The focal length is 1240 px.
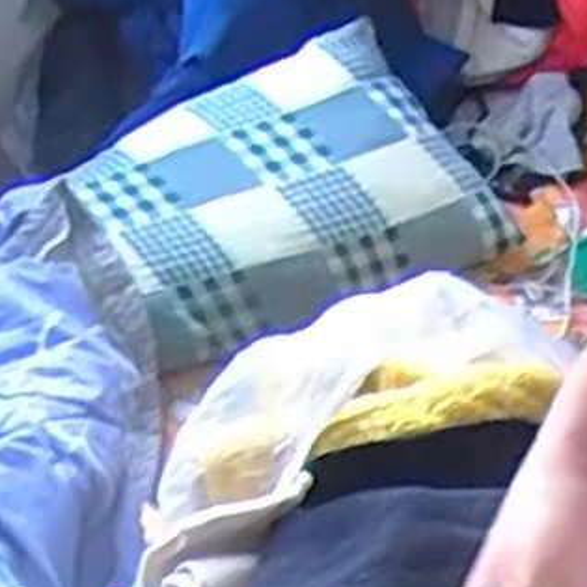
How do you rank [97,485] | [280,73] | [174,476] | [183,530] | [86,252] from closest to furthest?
1. [183,530]
2. [174,476]
3. [97,485]
4. [86,252]
5. [280,73]

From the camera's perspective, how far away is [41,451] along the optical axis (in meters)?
0.829

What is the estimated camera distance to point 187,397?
1.132 metres

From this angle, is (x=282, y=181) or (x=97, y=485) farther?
(x=282, y=181)

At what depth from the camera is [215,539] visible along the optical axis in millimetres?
567

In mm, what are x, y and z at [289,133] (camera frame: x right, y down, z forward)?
(-3, -153, 1194)

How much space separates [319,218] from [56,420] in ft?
1.308

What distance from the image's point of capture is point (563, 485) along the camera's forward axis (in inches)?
17.47

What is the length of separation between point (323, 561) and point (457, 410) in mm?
127

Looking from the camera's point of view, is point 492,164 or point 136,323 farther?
point 492,164

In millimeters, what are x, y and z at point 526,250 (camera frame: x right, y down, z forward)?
(227, -42, 1200)

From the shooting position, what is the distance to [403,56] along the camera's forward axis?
4.206 ft

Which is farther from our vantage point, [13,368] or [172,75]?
[172,75]

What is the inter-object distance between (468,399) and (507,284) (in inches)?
21.77

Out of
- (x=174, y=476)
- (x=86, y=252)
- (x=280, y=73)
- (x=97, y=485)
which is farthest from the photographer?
(x=280, y=73)

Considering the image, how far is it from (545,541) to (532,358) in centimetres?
23.0

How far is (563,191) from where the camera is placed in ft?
4.195

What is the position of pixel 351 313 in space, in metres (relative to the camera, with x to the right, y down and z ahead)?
(0.026, 0.009, 0.558)

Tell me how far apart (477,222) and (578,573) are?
2.576ft

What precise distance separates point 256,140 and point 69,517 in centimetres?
49.6

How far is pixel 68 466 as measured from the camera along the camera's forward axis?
32.55 inches

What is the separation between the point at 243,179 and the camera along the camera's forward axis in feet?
3.866

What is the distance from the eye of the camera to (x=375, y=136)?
1212mm
